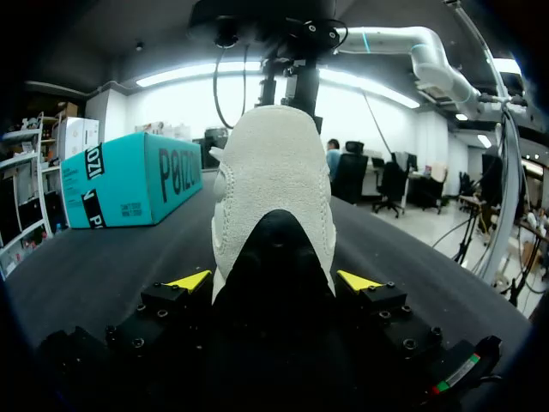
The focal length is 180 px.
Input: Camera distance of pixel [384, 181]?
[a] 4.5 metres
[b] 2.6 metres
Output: [b]
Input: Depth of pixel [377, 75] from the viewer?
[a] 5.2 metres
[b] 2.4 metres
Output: [b]
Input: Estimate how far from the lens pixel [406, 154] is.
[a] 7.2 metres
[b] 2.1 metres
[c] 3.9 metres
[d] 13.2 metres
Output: [b]
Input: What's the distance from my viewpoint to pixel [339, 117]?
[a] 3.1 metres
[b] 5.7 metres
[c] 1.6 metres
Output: [a]
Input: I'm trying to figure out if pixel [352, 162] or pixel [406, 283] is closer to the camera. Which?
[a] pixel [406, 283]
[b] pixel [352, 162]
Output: [a]
